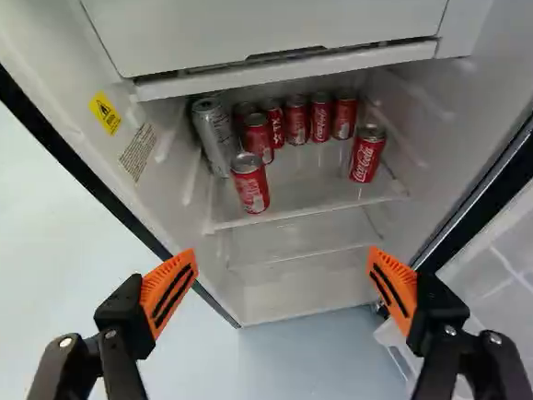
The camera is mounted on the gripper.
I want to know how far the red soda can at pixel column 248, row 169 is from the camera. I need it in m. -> 0.361 meters
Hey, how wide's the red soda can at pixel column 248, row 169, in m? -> 0.053 meters
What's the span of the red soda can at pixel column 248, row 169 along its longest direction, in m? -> 0.114 meters
